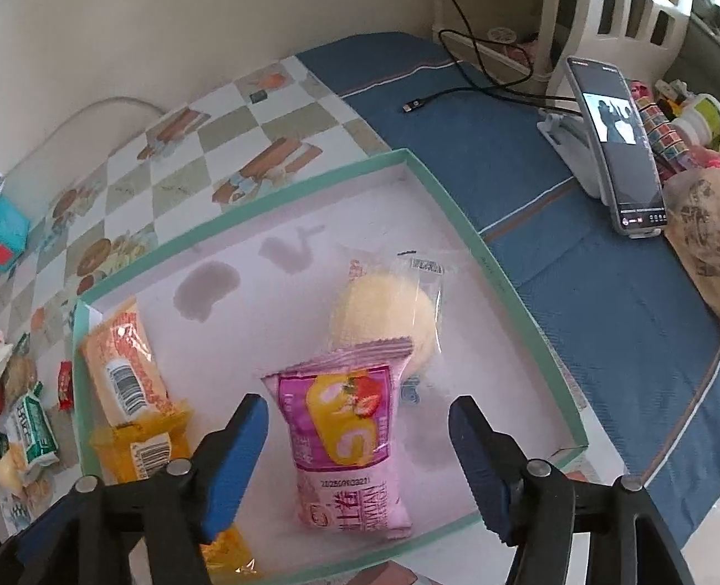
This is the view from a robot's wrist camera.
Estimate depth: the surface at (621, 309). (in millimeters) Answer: It's 195 millimeters away.
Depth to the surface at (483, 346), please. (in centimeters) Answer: It's 19.3 centimeters away.
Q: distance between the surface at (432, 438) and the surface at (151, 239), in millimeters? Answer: Roughly 278 millimeters.
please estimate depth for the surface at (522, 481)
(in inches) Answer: Estimated at 2.5 inches.
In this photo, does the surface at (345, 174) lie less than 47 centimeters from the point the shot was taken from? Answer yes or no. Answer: Yes
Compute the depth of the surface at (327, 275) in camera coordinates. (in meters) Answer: Looks like 0.226 meters.
